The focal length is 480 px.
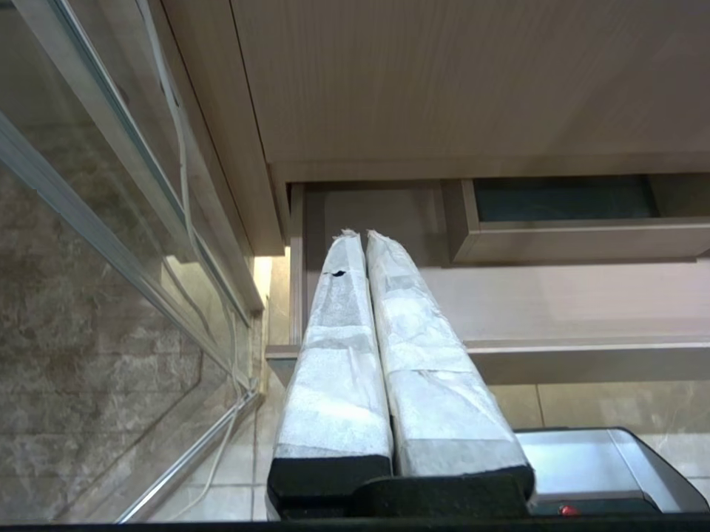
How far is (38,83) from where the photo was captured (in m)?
0.271

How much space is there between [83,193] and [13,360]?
0.764 metres

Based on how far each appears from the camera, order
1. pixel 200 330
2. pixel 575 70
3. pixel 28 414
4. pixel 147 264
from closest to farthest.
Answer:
pixel 147 264
pixel 575 70
pixel 200 330
pixel 28 414

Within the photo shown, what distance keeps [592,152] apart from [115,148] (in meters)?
0.555

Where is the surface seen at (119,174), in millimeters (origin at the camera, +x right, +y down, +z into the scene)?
(-195, -75, 375)

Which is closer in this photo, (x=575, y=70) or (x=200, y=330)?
(x=575, y=70)

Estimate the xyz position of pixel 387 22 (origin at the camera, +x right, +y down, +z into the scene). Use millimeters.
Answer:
(27, -211, 413)

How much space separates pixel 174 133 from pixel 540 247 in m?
0.583

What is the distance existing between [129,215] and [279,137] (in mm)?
215

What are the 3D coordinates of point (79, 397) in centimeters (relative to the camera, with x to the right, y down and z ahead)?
(-51.9, 24.9, 84.1)

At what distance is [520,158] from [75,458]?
0.881 m

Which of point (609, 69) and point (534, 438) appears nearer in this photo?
point (609, 69)

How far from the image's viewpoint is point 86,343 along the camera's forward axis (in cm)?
88.3

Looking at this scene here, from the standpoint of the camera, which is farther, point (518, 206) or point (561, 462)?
point (518, 206)

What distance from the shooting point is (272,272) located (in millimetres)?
1015

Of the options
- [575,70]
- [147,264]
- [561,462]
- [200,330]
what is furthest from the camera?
[561,462]

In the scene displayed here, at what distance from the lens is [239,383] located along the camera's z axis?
2.599ft

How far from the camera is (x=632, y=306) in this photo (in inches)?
31.74

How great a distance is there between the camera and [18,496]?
77.1 cm

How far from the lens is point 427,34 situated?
0.428m

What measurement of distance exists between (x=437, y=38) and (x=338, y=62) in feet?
0.303

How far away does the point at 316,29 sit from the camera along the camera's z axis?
0.412 meters

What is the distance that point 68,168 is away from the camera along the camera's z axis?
29.1 cm
